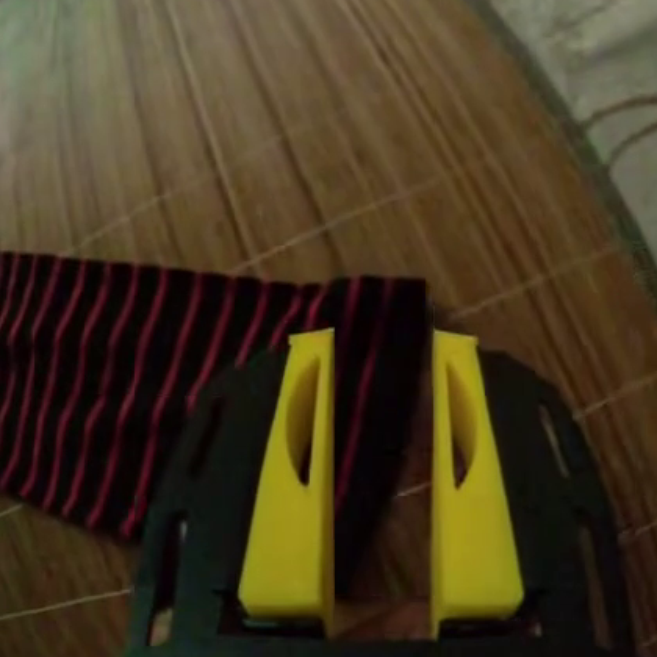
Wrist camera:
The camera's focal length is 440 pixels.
1. Is it the case that the point at (620, 302) is closer to the camera than the point at (315, 11)? (yes/no)
Yes.
2. Tell me the distance from the viewpoint to the point at (211, 28). Roughly is fine.
In camera coordinates, the point at (211, 28) has a depth of 29 cm.
3. Tell me if the point at (513, 114) is beyond 20 cm from the camera. (yes/no)
Yes.
4. Estimate the distance between the camera and the point at (612, 147). Roughly is fine.
As far as I can tell, the point at (612, 147) is 22 cm from the camera.
5. How distant is the point at (315, 11) from the point at (612, 147)? Roughly is fine.
The segment joining the point at (612, 147) and the point at (315, 11) has a length of 23 cm.
6. Estimate how far from the lens the point at (568, 7) is. Roughly is fine.
The image puts the point at (568, 7) at a depth of 23 cm.
7. Report the depth value at the point at (127, 540). Roughly is fine.
From the viewpoint of this photo, the point at (127, 540) is 24 cm away.
